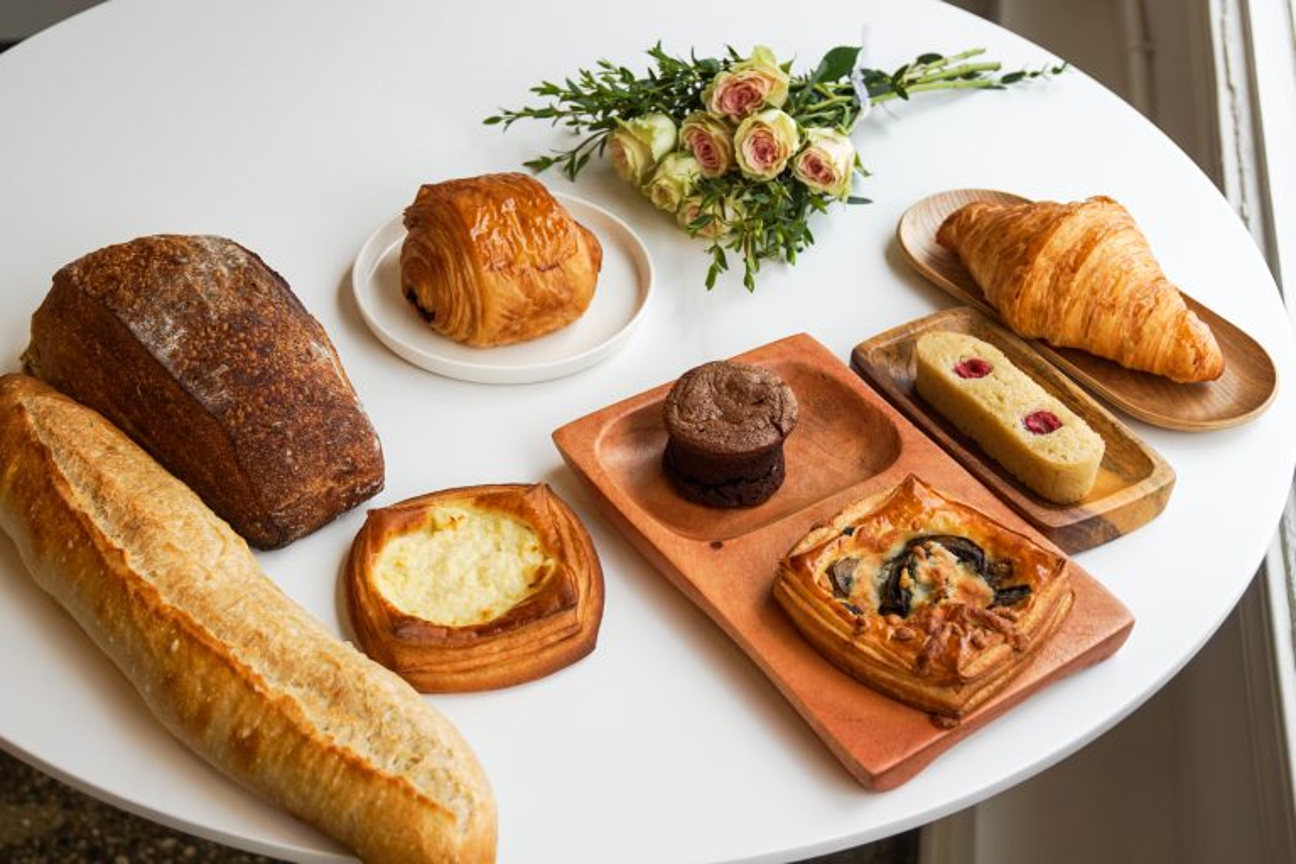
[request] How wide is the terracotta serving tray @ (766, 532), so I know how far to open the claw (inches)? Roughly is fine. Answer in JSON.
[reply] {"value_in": 5}
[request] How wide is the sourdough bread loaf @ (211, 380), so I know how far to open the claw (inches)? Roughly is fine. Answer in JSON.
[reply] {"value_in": 4}
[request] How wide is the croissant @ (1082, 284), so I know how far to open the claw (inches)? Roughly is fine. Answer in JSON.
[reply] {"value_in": 3}
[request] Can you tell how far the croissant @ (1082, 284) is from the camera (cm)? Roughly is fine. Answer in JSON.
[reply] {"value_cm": 107}
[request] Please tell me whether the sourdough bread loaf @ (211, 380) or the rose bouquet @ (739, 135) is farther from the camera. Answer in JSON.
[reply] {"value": "rose bouquet"}
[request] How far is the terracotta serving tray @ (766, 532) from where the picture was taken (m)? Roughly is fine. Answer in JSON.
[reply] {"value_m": 0.97}
